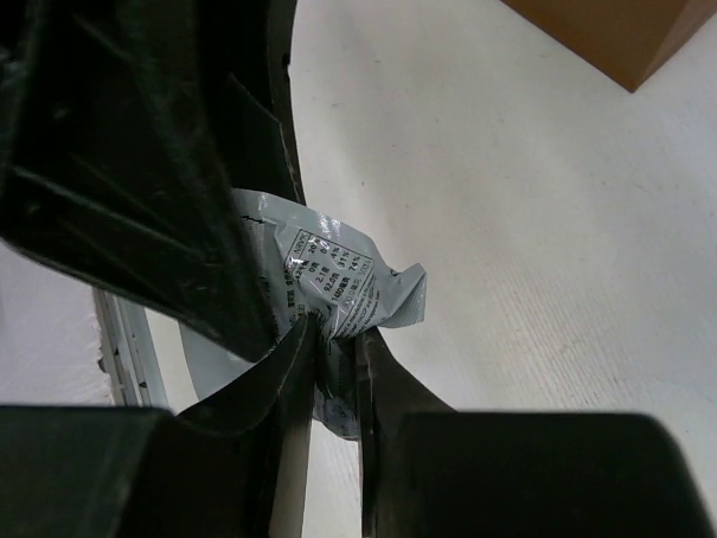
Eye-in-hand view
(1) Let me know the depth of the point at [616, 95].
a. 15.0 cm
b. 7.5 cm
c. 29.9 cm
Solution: c.
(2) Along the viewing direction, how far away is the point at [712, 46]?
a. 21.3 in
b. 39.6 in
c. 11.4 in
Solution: c.
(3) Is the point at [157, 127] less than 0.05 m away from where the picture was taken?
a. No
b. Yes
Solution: a.
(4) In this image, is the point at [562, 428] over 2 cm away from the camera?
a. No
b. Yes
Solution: b.
